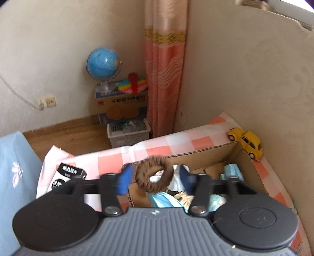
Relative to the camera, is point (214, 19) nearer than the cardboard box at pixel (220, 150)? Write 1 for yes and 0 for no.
0

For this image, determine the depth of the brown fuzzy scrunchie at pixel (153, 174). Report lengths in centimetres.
15 cm

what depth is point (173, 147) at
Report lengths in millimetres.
344 mm

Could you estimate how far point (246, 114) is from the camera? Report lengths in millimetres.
377 mm

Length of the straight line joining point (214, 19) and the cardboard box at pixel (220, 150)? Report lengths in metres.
0.46 m

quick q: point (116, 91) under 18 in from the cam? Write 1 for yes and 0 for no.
0

